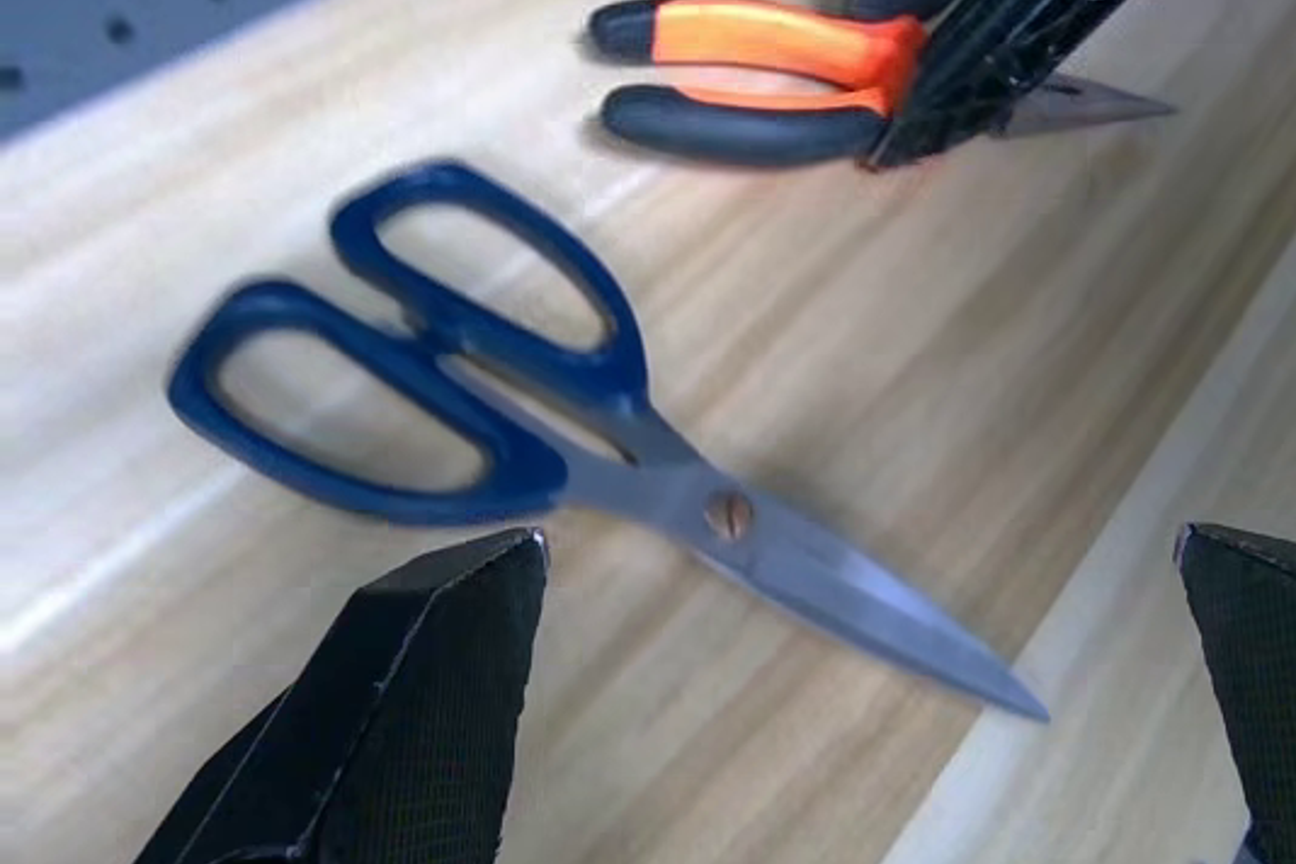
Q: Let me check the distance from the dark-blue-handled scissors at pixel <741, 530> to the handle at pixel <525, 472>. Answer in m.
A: 0.044 m.
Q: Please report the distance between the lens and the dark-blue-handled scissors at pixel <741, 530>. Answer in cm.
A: 18.9 cm.
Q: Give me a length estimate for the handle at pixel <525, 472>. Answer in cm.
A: 7.9 cm.
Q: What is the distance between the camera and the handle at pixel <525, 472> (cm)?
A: 18.8 cm.
